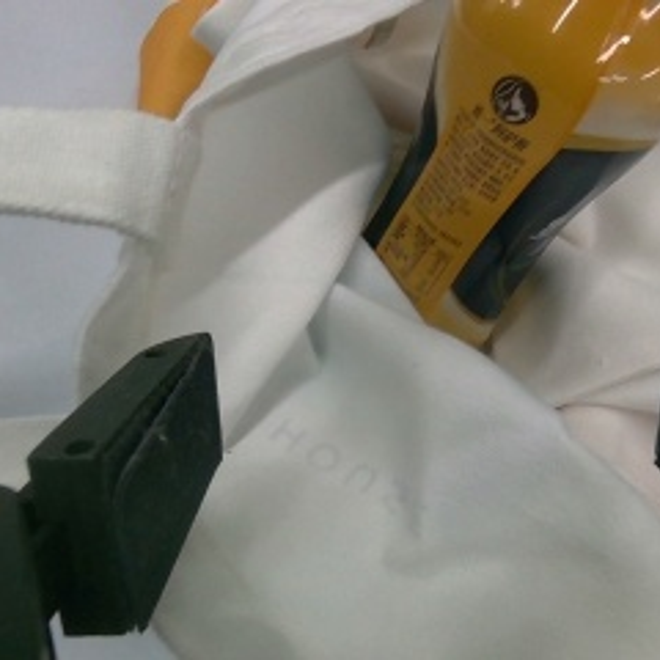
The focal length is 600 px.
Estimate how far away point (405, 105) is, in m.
0.21
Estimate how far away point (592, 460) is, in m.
0.14
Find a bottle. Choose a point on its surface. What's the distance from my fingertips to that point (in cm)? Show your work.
Where the fingertips would meet: at (430, 370), depth: about 11.4 cm
Bottle: at (567, 75), depth: about 11.9 cm
Forward = object depth - fingertip depth = 11.9 - 11.4 = 0.5 cm
Right of the fingertips: about 2.8 cm
Down from the fingertips: about -5.9 cm
Distance = sqrt(forward^2 + right^2 + down^2) = sqrt(0.5^2 + 2.8^2 + (-5.9)^2) = 6.5 cm
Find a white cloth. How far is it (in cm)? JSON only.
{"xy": [446, 518], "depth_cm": 14.7}
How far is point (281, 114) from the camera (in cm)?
16.5
